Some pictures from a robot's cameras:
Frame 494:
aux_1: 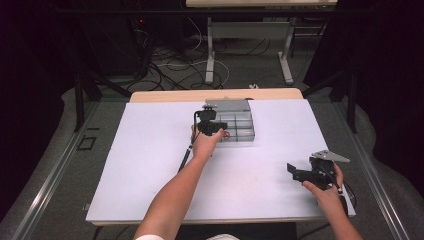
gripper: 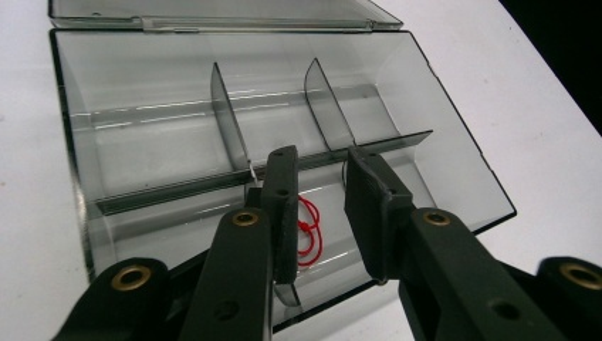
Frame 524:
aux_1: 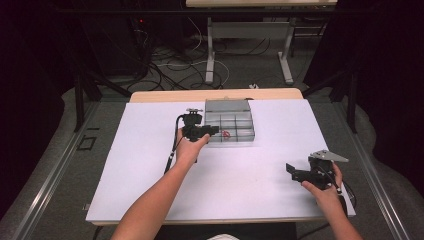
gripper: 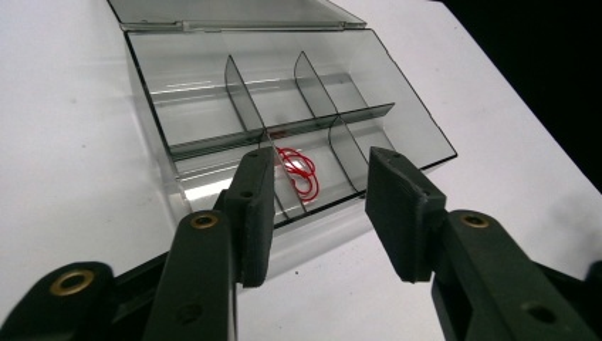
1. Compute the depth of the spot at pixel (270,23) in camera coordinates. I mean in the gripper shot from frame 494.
approx. 14.7 cm
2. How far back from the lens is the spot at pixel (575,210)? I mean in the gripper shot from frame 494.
approx. 24.6 cm
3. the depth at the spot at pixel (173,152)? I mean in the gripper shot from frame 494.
approx. 15.0 cm
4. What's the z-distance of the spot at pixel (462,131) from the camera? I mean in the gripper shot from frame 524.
approx. 30.5 cm
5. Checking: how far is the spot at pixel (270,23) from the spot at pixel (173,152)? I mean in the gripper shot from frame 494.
approx. 7.8 cm
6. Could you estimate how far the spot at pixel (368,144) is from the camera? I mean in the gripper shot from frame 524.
approx. 24.4 cm
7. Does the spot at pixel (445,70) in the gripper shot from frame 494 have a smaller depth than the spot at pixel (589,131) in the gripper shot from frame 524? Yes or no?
yes
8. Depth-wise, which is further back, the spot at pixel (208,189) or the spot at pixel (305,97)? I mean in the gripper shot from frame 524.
the spot at pixel (305,97)
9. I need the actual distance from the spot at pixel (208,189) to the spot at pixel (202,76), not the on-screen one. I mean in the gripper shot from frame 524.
approx. 8.5 cm
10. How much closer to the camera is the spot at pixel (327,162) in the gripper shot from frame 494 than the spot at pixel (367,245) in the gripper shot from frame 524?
3.5 cm
